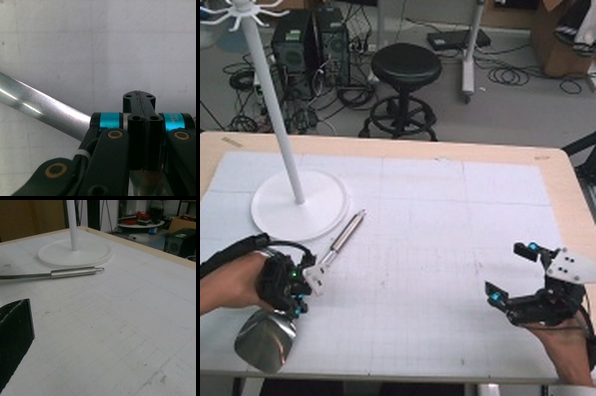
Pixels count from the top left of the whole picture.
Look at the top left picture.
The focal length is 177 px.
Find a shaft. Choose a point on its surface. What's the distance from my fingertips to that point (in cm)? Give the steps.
Where the fingertips would meet: at (136, 107), depth ≈ 11.2 cm
Shaft: at (16, 95), depth ≈ 10.5 cm
Ahead = object depth − fingertip depth = 10.5 − 11.2 = -0.7 cm
Right of the fingertips ≈ -7.2 cm
Down from the fingertips ≈ -0.7 cm
Distance = √(ahead² + right² + down²) = √((-0.7)² + (-7.2)² + (-0.7)²) = 7.3 cm
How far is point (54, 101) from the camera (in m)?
0.110
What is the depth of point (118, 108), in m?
0.124
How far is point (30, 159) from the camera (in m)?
0.127
